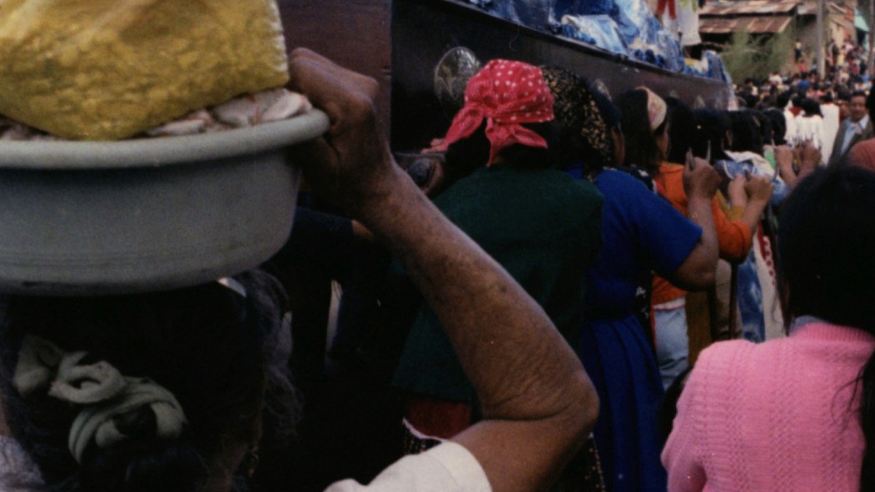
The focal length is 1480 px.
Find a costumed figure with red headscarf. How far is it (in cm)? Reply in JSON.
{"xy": [507, 229], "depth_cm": 239.6}
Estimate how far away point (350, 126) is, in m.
1.50
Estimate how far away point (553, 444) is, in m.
1.51
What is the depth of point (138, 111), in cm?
141.8
